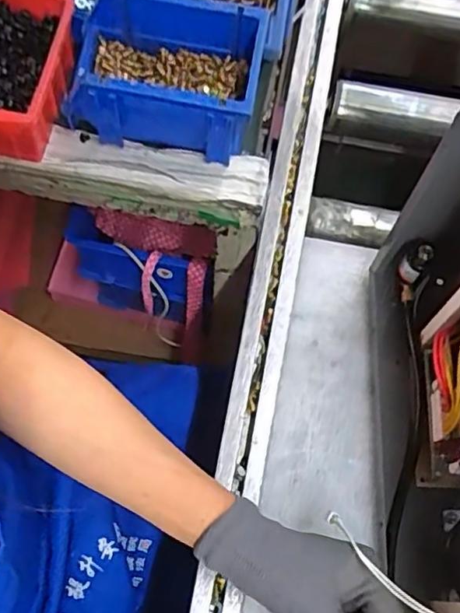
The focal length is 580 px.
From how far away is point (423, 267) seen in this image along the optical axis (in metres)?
0.485

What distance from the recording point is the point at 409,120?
665 mm

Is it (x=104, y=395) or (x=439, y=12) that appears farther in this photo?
(x=439, y=12)

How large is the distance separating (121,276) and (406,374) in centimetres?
40.2

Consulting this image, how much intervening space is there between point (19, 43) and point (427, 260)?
0.411m

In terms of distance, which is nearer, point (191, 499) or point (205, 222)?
point (191, 499)

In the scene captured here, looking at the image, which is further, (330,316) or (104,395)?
(330,316)

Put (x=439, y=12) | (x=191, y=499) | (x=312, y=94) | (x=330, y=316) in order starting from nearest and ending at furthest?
1. (x=191, y=499)
2. (x=330, y=316)
3. (x=312, y=94)
4. (x=439, y=12)

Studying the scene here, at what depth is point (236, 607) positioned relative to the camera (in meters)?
0.405

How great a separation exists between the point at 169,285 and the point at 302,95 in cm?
26.5

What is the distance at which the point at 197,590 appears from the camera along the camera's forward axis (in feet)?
1.346

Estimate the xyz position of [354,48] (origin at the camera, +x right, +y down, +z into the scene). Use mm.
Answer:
(148, -293, 776)

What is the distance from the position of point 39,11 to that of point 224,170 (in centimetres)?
21.4

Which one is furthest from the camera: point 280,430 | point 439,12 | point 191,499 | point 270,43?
point 439,12

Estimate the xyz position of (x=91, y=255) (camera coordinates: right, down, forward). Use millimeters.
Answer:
(-172, -54, 740)

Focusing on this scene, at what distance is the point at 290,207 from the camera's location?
0.574 meters

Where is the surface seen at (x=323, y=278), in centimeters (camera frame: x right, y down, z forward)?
(8.5, -1.9, 54.7)

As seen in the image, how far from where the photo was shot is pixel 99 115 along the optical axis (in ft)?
1.826

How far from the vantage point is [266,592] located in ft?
1.083

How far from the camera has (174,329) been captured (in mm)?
868

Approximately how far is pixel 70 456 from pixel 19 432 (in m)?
0.039

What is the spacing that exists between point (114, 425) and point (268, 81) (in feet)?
1.238

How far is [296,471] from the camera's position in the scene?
1.504ft
